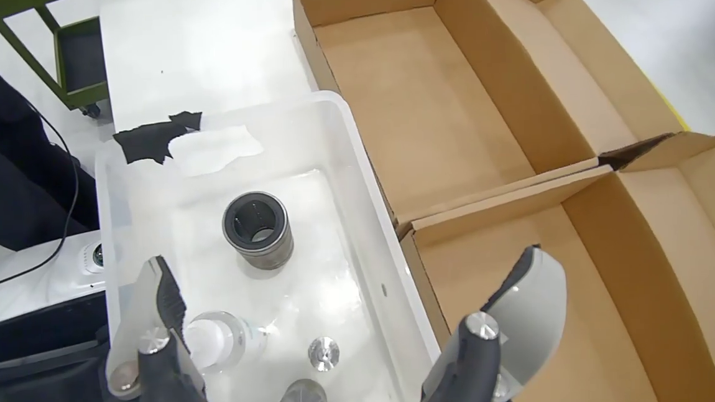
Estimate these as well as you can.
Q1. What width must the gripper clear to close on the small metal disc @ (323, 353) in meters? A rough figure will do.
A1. 0.03 metres

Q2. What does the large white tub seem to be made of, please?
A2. It seems to be made of plastic.

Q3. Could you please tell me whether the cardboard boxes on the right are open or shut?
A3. The cardboard boxes are open.

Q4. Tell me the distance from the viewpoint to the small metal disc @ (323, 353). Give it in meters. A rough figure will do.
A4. 0.27 metres

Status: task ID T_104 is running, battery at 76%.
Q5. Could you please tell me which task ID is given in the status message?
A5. Task ID T_104.

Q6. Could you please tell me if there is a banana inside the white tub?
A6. No, there is no banana in the white tub.

